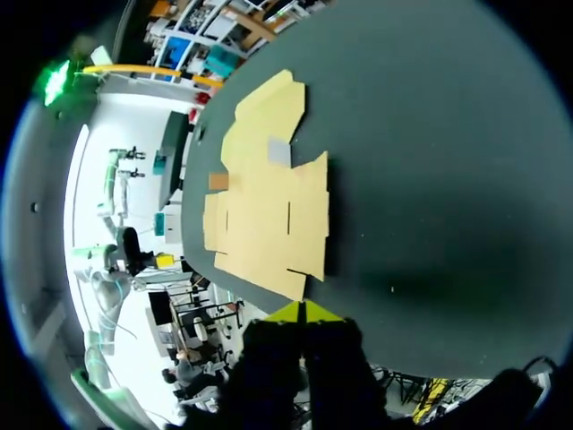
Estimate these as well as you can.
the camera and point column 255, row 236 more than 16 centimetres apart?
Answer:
Yes.
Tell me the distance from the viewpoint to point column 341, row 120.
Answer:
19.8 centimetres.
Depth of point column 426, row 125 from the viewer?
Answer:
13.2 centimetres.
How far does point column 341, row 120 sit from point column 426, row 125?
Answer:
10.4 centimetres.
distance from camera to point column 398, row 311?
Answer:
15.5 centimetres.
